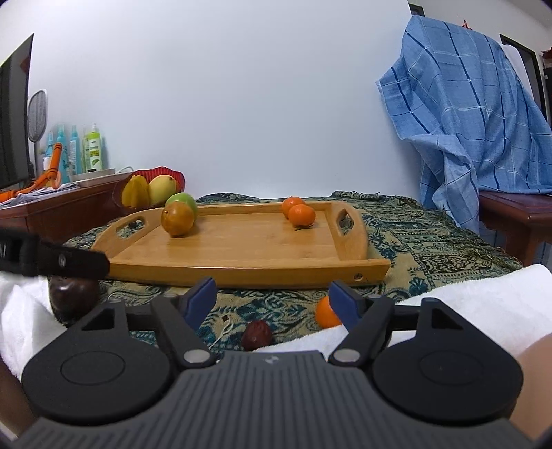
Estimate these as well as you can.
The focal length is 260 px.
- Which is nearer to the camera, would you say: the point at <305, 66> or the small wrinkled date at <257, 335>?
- The small wrinkled date at <257, 335>
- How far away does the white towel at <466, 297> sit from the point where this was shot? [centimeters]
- Around 17.1 cm
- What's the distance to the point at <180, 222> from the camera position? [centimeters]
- Around 36.3 cm
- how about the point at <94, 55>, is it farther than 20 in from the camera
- Yes
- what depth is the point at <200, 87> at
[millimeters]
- Around 784 mm
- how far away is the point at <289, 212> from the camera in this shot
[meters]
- Around 0.385 m
